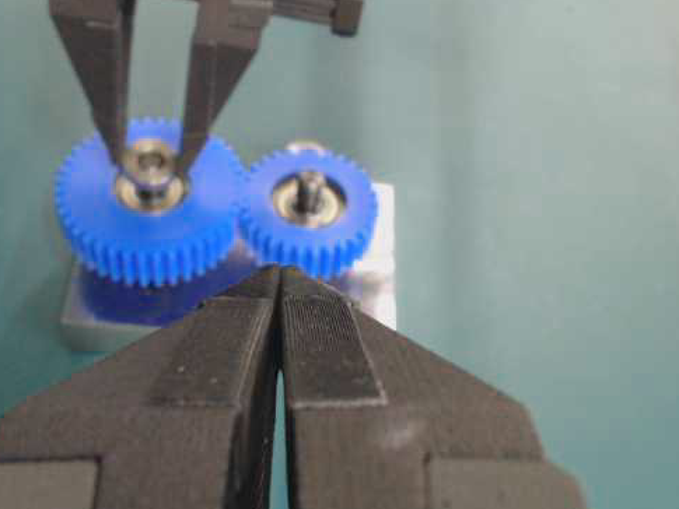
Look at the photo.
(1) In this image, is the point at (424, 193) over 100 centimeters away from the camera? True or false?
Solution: False.
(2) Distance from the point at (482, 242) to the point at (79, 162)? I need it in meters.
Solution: ~0.212 meters.
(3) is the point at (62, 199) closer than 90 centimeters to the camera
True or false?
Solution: True.
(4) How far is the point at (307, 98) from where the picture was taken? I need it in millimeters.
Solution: ~531 millimeters.
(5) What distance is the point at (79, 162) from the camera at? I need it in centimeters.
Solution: ~39.5 centimeters.
